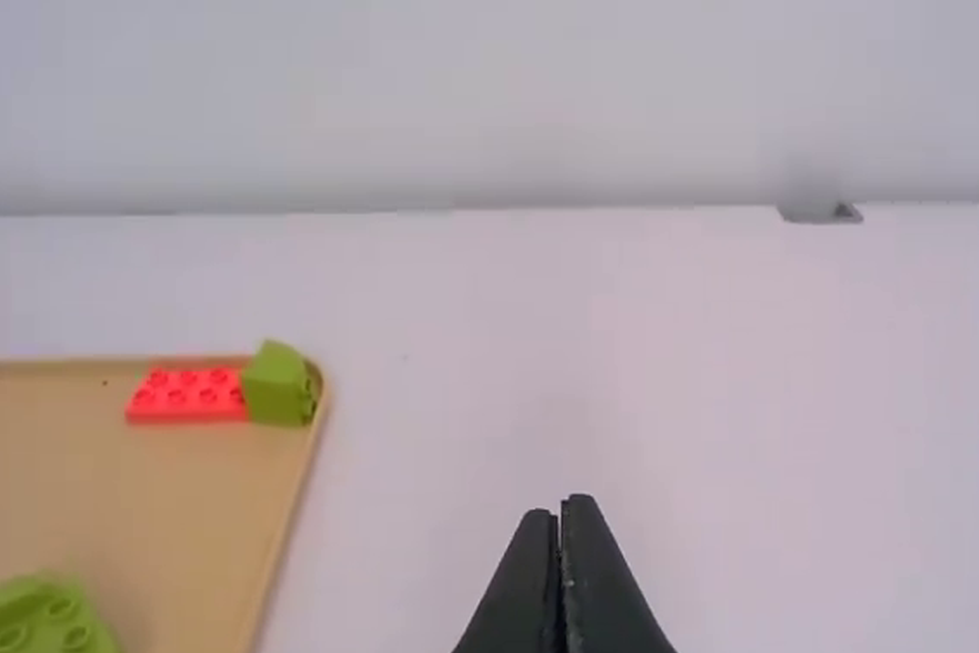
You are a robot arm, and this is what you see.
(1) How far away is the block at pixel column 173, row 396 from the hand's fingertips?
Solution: Approx. 33.0 centimetres.
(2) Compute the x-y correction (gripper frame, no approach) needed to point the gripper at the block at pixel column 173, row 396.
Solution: Left by 20.1 centimetres, then down by 13.3 centimetres.
